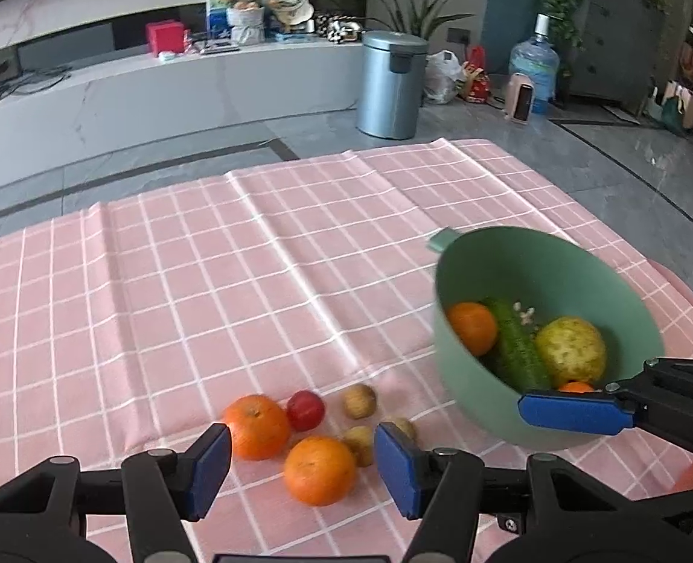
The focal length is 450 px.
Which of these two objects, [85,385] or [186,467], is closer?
[186,467]

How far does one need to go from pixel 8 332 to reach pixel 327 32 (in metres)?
1.792

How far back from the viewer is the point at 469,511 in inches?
2.91

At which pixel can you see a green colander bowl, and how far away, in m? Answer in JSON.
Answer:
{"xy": [529, 260], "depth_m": 0.381}

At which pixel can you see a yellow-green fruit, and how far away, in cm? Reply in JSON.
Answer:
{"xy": [571, 349], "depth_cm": 30.4}

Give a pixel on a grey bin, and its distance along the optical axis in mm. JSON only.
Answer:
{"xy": [390, 85], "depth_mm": 1531}

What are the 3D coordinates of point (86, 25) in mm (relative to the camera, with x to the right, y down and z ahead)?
(-970, -1038, 1336)

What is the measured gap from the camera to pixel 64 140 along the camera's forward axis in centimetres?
132.5

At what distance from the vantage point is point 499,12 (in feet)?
7.086

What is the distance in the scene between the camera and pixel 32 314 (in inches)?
13.65

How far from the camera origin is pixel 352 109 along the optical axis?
187.6 cm

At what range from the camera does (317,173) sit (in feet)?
1.864

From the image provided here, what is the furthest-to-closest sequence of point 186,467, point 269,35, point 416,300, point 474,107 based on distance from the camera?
point 474,107 > point 269,35 > point 416,300 > point 186,467

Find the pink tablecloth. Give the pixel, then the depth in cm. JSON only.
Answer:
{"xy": [119, 314], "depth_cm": 35.3}

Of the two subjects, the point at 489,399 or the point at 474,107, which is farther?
the point at 474,107

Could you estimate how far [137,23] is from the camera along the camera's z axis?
1.447 metres

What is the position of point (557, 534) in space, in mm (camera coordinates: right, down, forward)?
(38, 42, 62)

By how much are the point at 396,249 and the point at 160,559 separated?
42.0 cm

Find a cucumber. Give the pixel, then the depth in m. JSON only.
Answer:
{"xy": [517, 347], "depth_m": 0.311}

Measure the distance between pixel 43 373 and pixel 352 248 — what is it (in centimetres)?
31.3

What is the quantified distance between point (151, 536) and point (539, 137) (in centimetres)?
226.3

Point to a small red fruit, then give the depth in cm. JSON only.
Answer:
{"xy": [304, 411], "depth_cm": 28.7}

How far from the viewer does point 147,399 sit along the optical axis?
0.296 m
